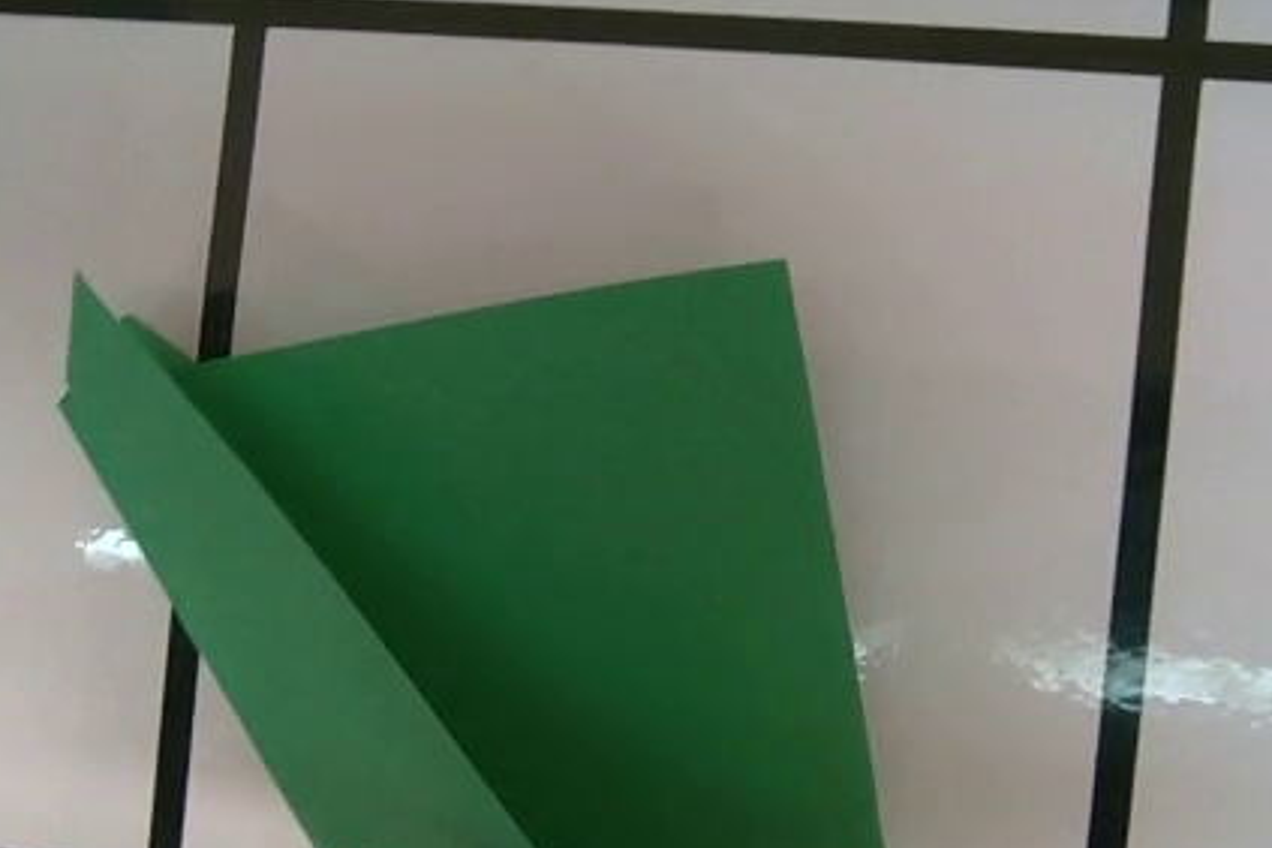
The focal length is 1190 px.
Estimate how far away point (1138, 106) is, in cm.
12.1
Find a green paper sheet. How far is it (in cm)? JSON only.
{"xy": [497, 563], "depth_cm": 12.1}
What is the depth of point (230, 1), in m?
0.134
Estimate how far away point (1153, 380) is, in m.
0.120
